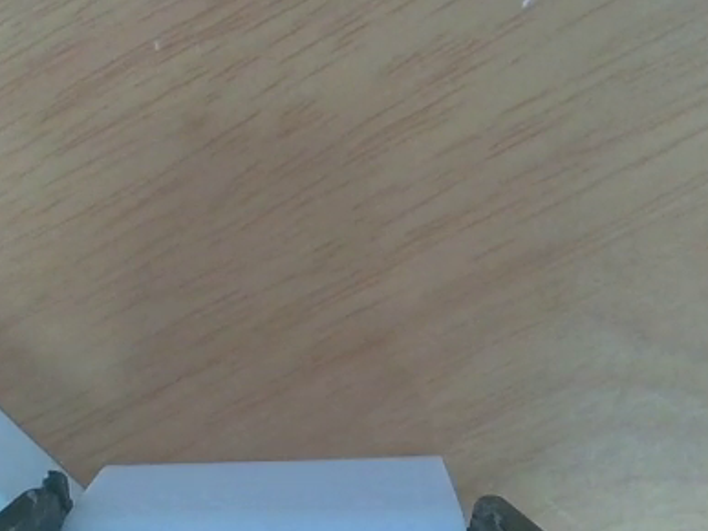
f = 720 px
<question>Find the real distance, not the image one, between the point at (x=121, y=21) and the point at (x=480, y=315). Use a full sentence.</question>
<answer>The straight-line distance between the point at (x=121, y=21) and the point at (x=480, y=315) is 6.7 cm.</answer>
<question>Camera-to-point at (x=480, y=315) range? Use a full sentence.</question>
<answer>In camera coordinates, the point at (x=480, y=315) has a depth of 10.7 cm.</answer>
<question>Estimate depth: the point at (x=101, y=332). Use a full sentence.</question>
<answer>The camera sees the point at (x=101, y=332) at a depth of 10.7 cm.</answer>
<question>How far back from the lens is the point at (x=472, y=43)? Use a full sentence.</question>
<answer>From the lens, the point at (x=472, y=43) is about 10.3 cm away.</answer>
